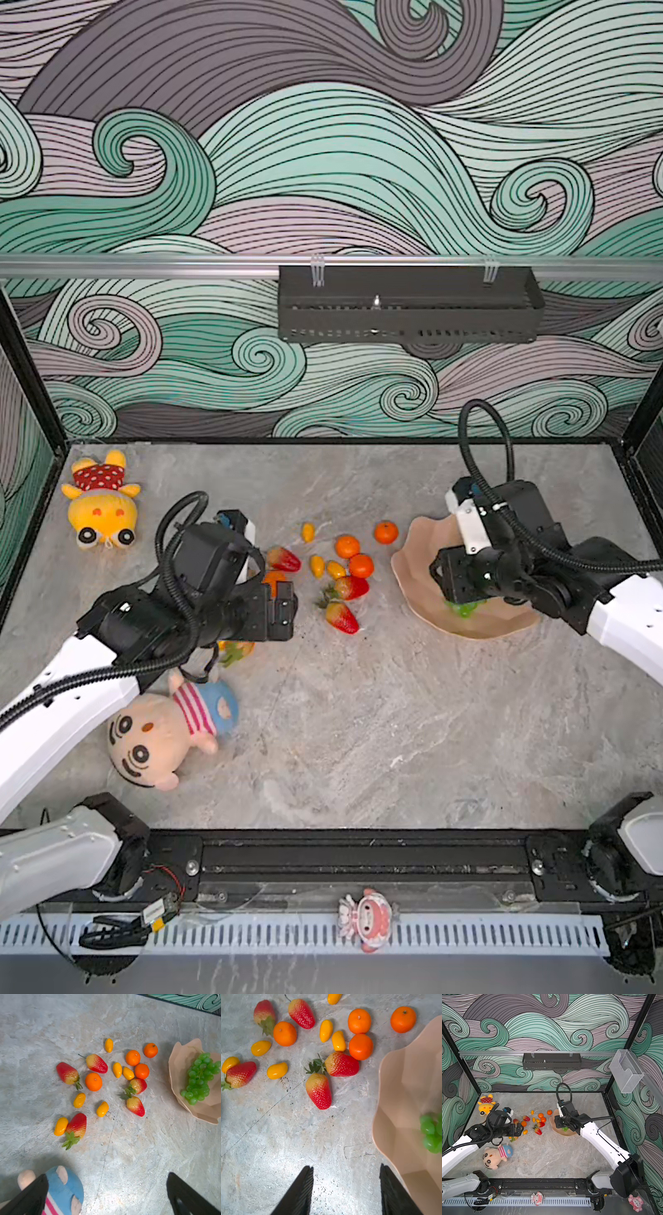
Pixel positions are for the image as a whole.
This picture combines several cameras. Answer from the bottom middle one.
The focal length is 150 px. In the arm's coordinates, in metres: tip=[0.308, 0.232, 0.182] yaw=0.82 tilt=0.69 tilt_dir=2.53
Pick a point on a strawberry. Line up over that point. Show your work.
Strawberry: at (318, 1091)
Spot straight below the gripper: (355, 1142)
Gap right in the image ≈ -0.059 m
Gap up in the image ≈ 0.076 m
Image right, in the arm's axes = (cos(yaw), sin(yaw)) = (cos(0.82), sin(0.82)) = (0.682, 0.731)
Image up, in the arm's axes = (-sin(yaw), cos(yaw)) = (-0.731, 0.682)
Move = gap right × image right + gap up × image up = -0.059 × (0.682, 0.731) + 0.076 × (-0.731, 0.682) = (-0.096, 0.009) m
Target = tip + move = (0.308, 0.232) + (-0.096, 0.009) = (0.212, 0.241) m
Distance to move = √((-0.096)² + 0.009²) = 0.096 m
Lined up before moving (within 0.02 m)? 0.096 ≥ 0.02, so no
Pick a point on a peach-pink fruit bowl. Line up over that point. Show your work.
Peach-pink fruit bowl: at (427, 1059)
Spot straight below the gripper: (355, 1142)
Gap right in the image ≈ 0.117 m
Gap up in the image ≈ 0.123 m
Image right, in the arm's axes = (cos(yaw), sin(yaw)) = (cos(0.82), sin(0.82)) = (0.682, 0.731)
Image up, in the arm's axes = (-sin(yaw), cos(yaw)) = (-0.731, 0.682)
Move = gap right × image right + gap up × image up = 0.117 × (0.682, 0.731) + 0.123 × (-0.731, 0.682) = (-0.010, 0.169) m
Target = tip + move = (0.308, 0.232) + (-0.010, 0.169) = (0.298, 0.401) m
Distance to move = √((-0.010)² + 0.169²) = 0.169 m
Lined up before moving (within 0.02 m)? 0.169 ≥ 0.02, so no
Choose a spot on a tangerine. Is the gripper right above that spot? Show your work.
Tangerine: at (360, 1046)
Spot straight below the gripper: (355, 1142)
Gap right in the image ≈ 0.012 m
Gap up in the image ≈ 0.147 m
Image right, in the arm's axes = (cos(yaw), sin(yaw)) = (cos(0.82), sin(0.82)) = (0.682, 0.731)
Image up, in the arm's axes = (-sin(yaw), cos(yaw)) = (-0.731, 0.682)
Move = gap right × image right + gap up × image up = 0.012 × (0.682, 0.731) + 0.147 × (-0.731, 0.682) = (-0.099, 0.109) m
Target = tip + move = (0.308, 0.232) + (-0.099, 0.109) = (0.209, 0.341) m
Distance to move = √((-0.099)² + 0.109²) = 0.147 m
Lined up (within 0.02 m)? 0.147 ≥ 0.02, so no
